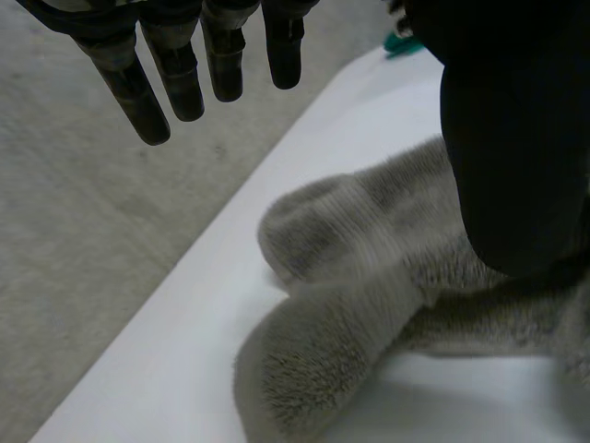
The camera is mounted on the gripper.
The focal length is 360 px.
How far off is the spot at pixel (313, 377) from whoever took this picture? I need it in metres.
Approx. 0.178m
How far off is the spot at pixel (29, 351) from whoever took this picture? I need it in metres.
Approx. 0.430m
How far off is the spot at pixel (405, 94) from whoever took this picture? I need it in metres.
Approx. 0.481m
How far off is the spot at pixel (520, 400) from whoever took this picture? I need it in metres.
Approx. 0.147m
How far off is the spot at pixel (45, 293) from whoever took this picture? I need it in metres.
Approx. 0.447m
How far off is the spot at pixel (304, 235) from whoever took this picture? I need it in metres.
Approx. 0.271m
